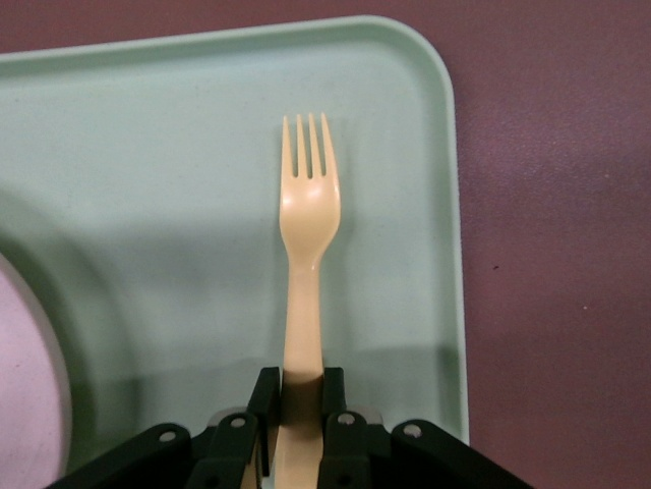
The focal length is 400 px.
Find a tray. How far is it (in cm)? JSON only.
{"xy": [140, 145], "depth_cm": 16.6}
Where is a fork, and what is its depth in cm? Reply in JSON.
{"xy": [310, 203], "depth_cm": 15.0}
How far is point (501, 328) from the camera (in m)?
0.163
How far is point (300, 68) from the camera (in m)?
0.158
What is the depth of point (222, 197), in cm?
16.5
